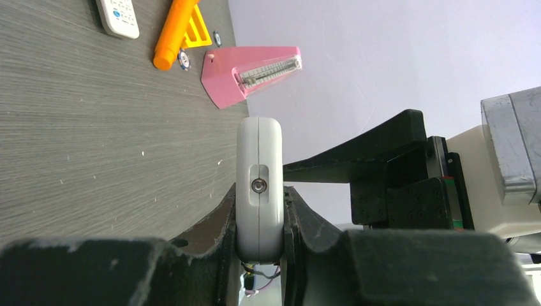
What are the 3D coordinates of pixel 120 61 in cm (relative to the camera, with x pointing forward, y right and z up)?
(33.8, -18.5, 11.4)

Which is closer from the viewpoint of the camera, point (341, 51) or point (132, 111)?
point (132, 111)

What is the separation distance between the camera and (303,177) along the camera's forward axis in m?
0.22

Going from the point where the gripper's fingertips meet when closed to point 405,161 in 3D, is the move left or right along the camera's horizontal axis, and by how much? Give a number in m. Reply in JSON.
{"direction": "right", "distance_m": 0.093}

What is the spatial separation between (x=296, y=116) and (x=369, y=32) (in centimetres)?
32.0

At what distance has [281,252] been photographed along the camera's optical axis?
9.7 centimetres

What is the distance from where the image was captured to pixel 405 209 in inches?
6.82

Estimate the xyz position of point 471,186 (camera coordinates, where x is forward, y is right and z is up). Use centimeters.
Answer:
(14.7, 10.8, -1.8)

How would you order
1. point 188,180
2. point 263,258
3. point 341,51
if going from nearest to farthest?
point 263,258 → point 188,180 → point 341,51

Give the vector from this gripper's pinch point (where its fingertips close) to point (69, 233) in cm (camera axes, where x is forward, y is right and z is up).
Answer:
(8.9, -17.2, -5.1)

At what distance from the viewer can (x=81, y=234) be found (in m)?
0.25

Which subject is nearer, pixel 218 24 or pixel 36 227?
pixel 36 227

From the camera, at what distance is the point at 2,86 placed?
0.683 feet

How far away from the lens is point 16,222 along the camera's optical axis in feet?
0.66

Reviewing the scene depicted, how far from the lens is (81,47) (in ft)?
0.93

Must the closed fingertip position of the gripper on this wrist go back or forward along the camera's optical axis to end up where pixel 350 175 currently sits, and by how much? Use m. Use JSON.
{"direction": "forward", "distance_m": 0.068}

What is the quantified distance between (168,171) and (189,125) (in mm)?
113

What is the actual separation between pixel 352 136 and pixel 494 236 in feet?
2.69

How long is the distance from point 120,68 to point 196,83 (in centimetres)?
20.4

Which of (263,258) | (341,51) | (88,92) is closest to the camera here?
(263,258)

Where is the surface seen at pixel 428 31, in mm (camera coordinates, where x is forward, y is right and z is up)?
(763, 442, 342)

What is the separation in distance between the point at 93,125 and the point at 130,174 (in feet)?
0.23

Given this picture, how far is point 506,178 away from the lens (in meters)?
0.11

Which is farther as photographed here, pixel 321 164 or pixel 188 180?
pixel 188 180

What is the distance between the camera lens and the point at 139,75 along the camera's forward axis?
0.37 metres

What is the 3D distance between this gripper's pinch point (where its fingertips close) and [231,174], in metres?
0.49

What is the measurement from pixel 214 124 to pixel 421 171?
0.47 meters
